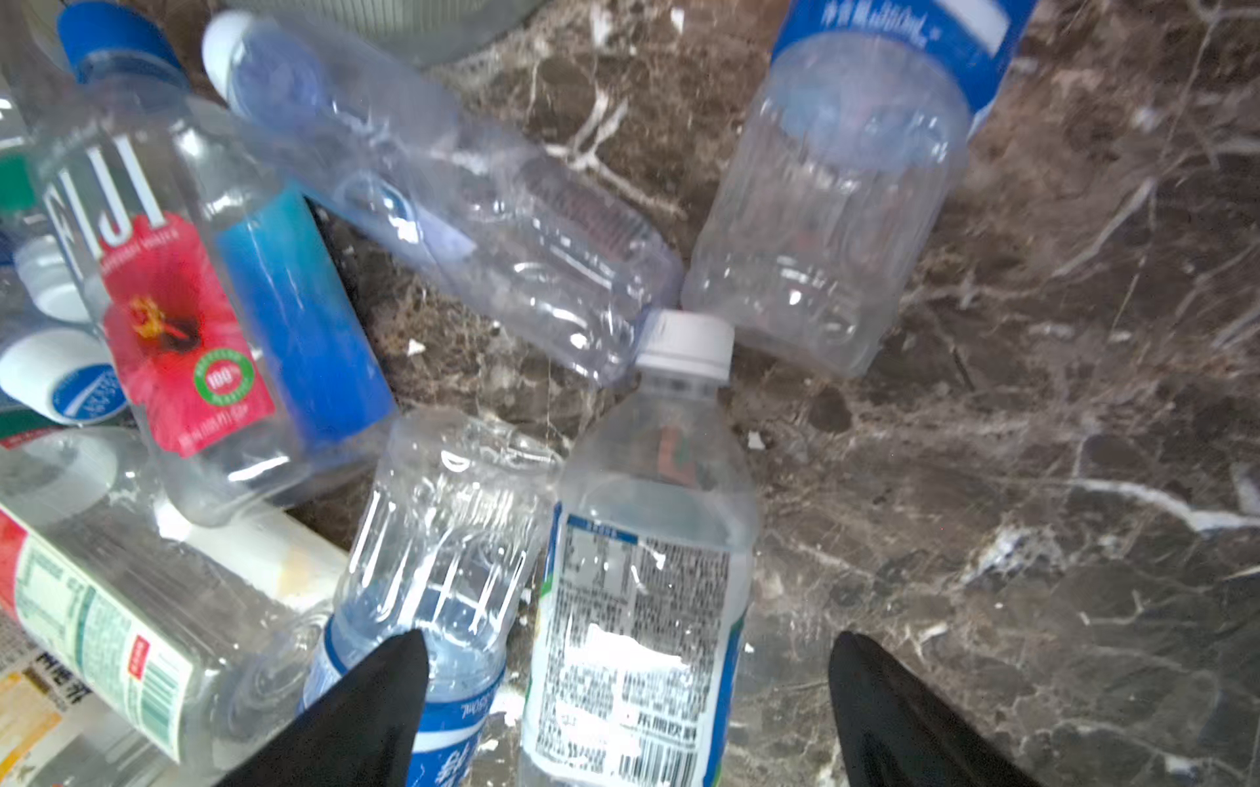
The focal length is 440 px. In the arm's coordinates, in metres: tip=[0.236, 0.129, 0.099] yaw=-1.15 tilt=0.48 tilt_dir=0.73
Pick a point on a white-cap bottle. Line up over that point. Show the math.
White-cap bottle: pixel (645, 591)
Where the gripper would land: (635, 603)
Error right in the image ≈ 0.003 m
Error up in the image ≈ 0.004 m
Image right, in the arm's axes = (cos(yaw), sin(yaw)) = (cos(-1.15), sin(-1.15)) = (0.408, -0.913)
Image up, in the arm's axes = (-sin(yaw), cos(yaw)) = (0.913, 0.408)
Move = error right × image right + error up × image up = 0.003 × (0.408, -0.913) + 0.004 × (0.913, 0.408) = (0.005, -0.001) m
New position = tip + move = (0.236, 0.129) + (0.005, -0.001) = (0.241, 0.128) m
Distance to move = √(0.005² + (-0.001)²) = 0.005 m
Lined up before moving (within 0.02 m)? 0.005 < 0.02, so yes
